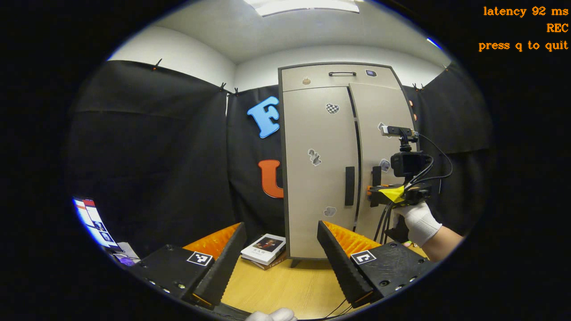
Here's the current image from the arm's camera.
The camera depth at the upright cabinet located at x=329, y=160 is 45.0 centimetres.
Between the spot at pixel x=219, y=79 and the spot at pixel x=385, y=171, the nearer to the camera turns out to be the spot at pixel x=385, y=171.
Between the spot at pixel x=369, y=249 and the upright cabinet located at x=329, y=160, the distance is 39.9 centimetres.
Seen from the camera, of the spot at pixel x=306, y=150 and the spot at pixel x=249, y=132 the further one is the spot at pixel x=249, y=132.
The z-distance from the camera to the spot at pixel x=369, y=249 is 7.0 centimetres.
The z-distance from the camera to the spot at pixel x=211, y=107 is 86.0 centimetres.
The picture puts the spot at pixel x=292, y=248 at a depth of 49.6 centimetres.
